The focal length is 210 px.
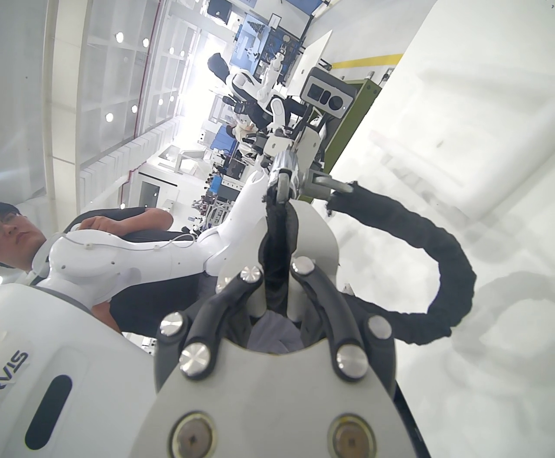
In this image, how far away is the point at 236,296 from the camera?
0.079 metres

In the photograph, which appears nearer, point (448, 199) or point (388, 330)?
point (388, 330)

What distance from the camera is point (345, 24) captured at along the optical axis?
3.105 m

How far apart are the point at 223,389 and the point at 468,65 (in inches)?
16.96

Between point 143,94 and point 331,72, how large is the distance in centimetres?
501.6

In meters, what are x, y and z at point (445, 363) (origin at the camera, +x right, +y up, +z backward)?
(0.201, -0.169, -0.232)

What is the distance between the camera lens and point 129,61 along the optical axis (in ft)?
14.695

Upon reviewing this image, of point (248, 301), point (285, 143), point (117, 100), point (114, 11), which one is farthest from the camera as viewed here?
point (117, 100)

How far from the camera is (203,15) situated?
4901mm

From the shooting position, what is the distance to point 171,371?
0.197 feet

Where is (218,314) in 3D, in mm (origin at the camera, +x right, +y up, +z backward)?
(-20, -33, -72)

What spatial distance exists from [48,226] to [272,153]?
6164 millimetres

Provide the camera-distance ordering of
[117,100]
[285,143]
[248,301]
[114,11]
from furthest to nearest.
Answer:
[117,100] > [114,11] > [285,143] > [248,301]

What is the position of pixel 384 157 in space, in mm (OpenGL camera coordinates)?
(226, 135, -428)

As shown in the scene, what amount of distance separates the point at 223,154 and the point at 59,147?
3.206 m

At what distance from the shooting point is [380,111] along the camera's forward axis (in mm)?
476

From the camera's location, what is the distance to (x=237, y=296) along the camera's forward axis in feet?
0.259

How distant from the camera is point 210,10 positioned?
4.593m

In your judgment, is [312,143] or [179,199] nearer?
[312,143]

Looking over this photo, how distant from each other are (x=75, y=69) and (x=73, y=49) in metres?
0.300

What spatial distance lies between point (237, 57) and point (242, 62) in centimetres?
14.4

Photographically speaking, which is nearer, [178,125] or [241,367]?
[241,367]

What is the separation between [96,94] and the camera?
4009mm
